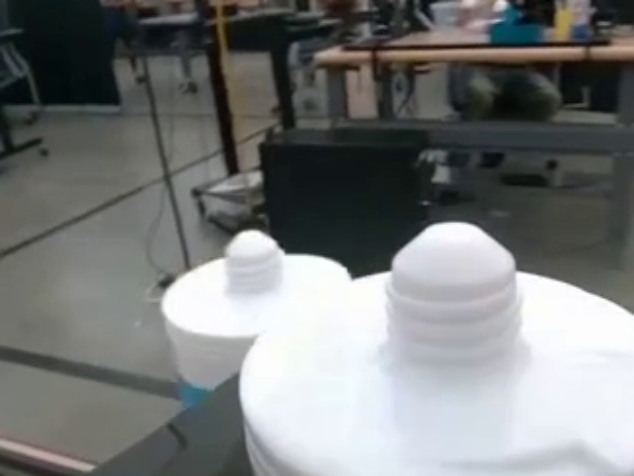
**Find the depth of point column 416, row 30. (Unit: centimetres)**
Around 277.1 cm.

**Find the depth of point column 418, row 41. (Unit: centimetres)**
Around 246.5 cm.

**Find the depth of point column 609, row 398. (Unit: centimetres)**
Around 6.0 cm.

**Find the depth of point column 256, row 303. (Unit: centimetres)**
Around 15.2 cm.

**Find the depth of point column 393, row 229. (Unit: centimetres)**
Around 221.9 cm.

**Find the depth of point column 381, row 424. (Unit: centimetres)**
Around 6.1 cm.

